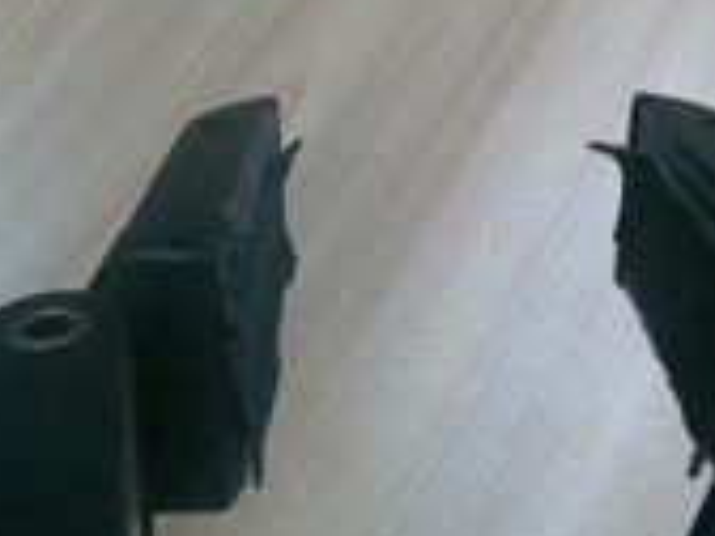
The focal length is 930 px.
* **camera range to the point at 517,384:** 204 millimeters
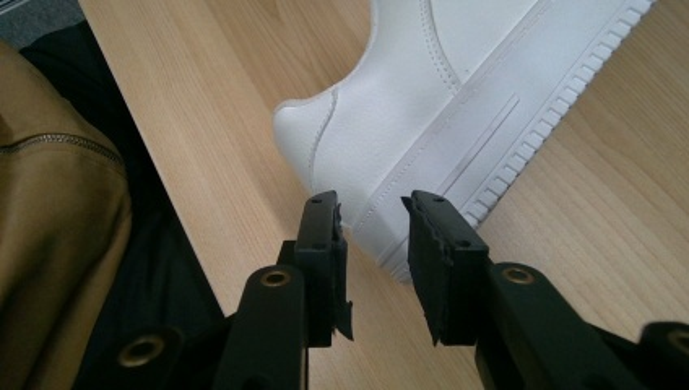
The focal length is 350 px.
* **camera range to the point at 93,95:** 342 millimeters
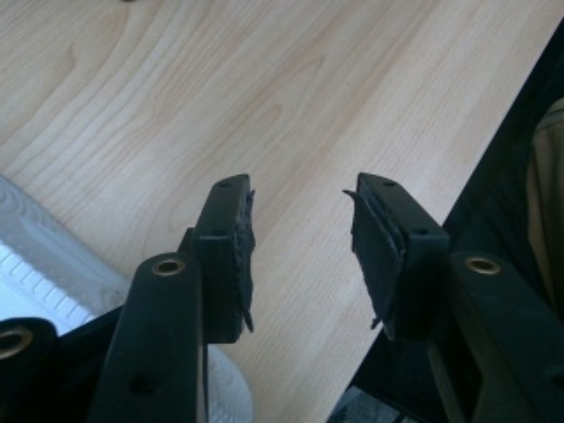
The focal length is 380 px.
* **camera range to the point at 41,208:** 214 millimeters
